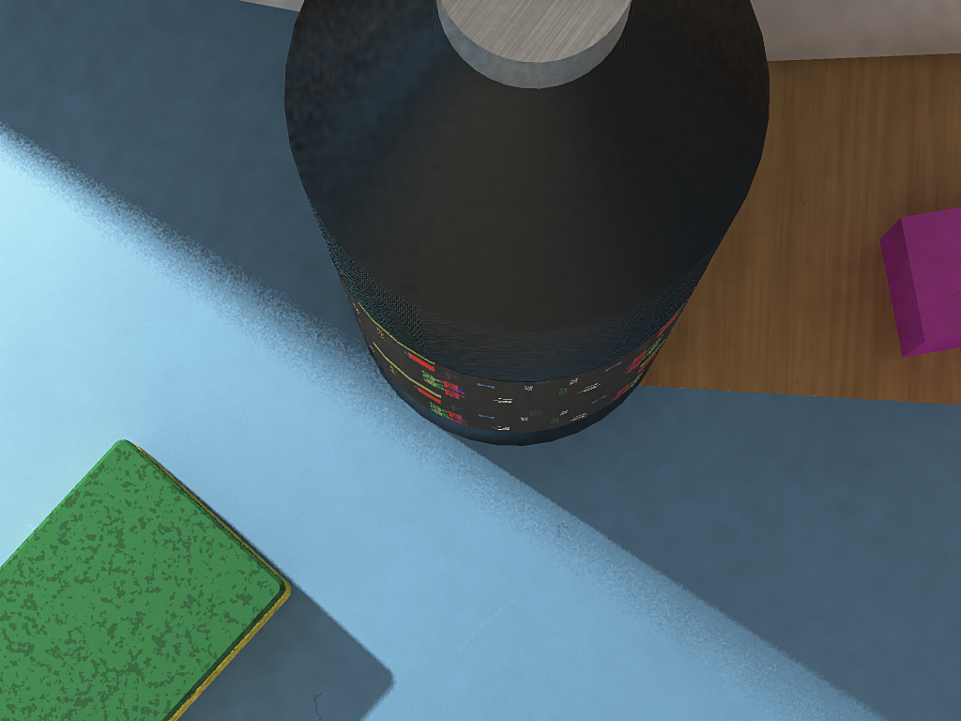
Measured in 3D, the distance from pixel <367, 368> to pixel <160, 564> is 8.1 centimeters.
The straight-line distance between pixel <335, 385> and pixel <588, 214> is 26.7 centimeters.
In the comparison between pixel <588, 214> and pixel <160, 564>, the closer to the camera is pixel <588, 214>.
Out of pixel <397, 198> and pixel <367, 368>, closest to the camera is pixel <397, 198>.
